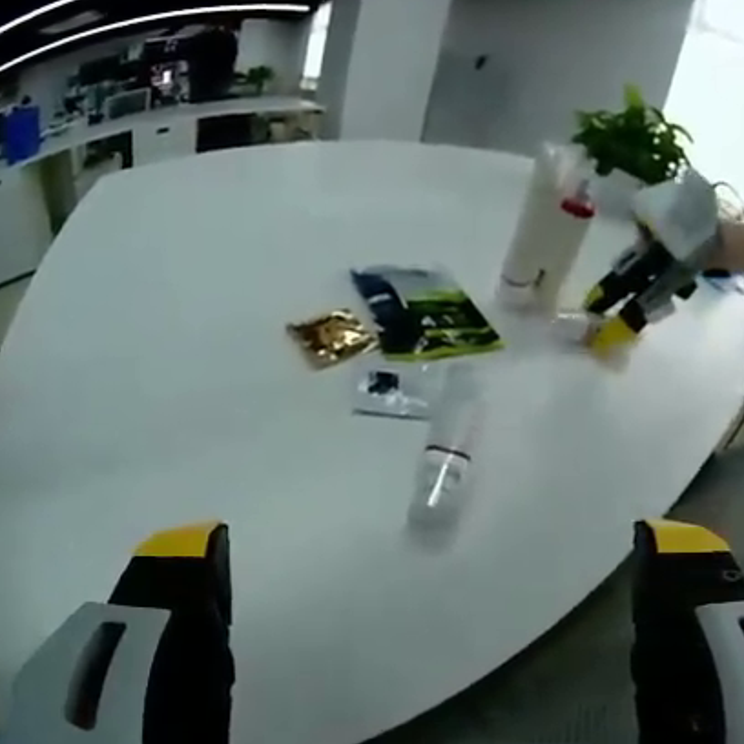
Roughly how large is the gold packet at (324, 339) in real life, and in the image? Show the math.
Real span ~ 6.0 cm
Edges: (302, 347), (365, 326)
Span in pixels = sqrt((365 - 302)**2 + (347 - 326)**2) = 66 px
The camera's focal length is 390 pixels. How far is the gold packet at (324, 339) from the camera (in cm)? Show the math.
Depth = focal length * real span / span in pixels = 390 * 6.0 / 66 = 35.5 cm
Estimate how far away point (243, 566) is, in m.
0.176
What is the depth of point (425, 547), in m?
0.208
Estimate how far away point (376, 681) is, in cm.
14.4
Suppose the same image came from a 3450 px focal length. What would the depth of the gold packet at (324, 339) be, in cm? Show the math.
Depth = focal length * real span / span in pixels = 3450 * 6.0 / 66 = 313.6 cm
